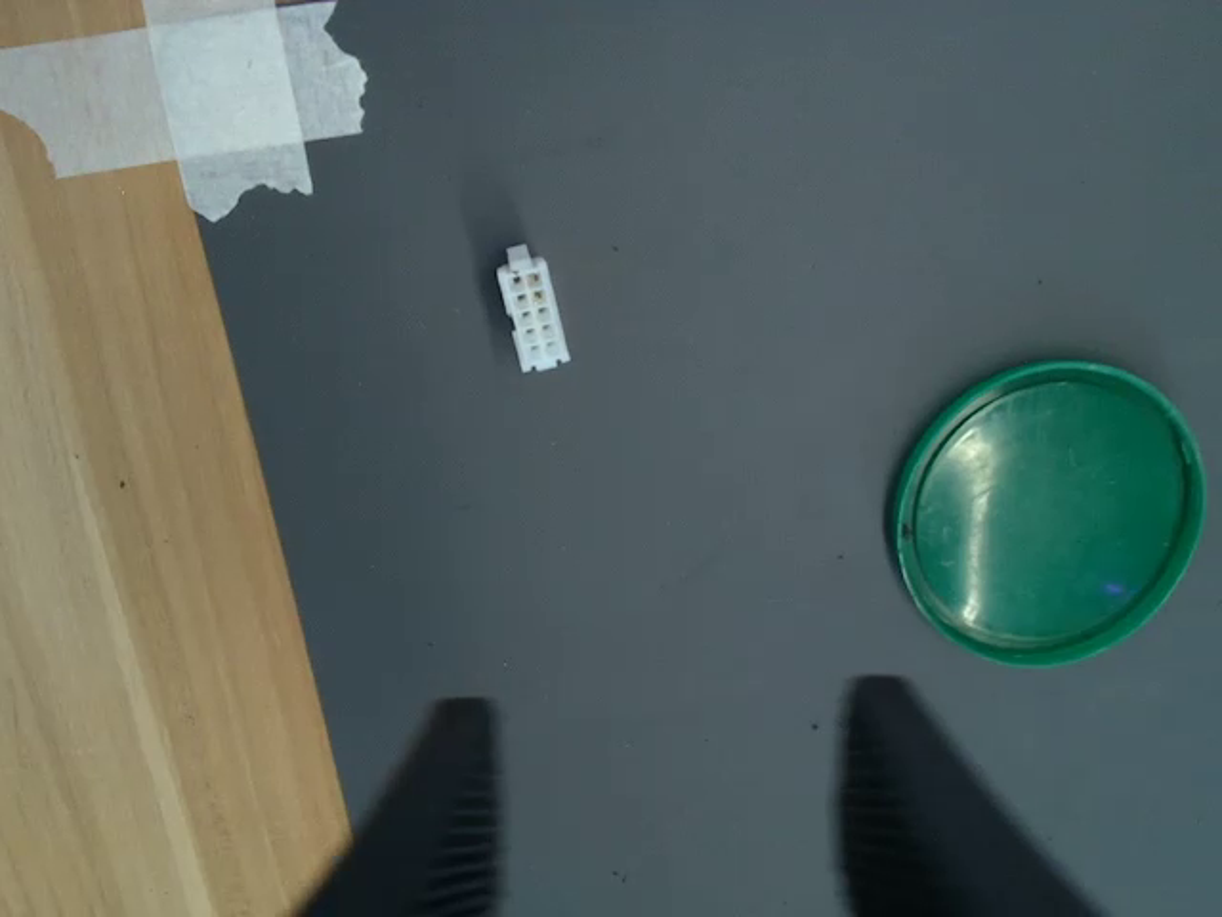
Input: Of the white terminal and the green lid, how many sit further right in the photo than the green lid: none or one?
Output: none
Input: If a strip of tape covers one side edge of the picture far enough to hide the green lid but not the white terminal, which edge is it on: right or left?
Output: right
